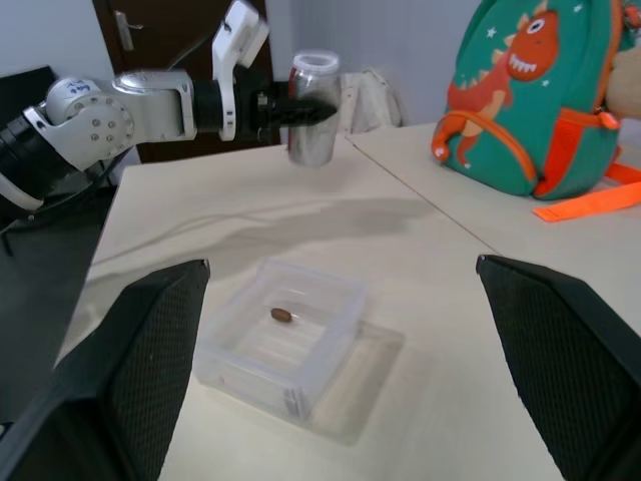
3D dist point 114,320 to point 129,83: 0.33 meters
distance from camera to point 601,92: 0.42 meters
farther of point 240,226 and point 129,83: Point 240,226
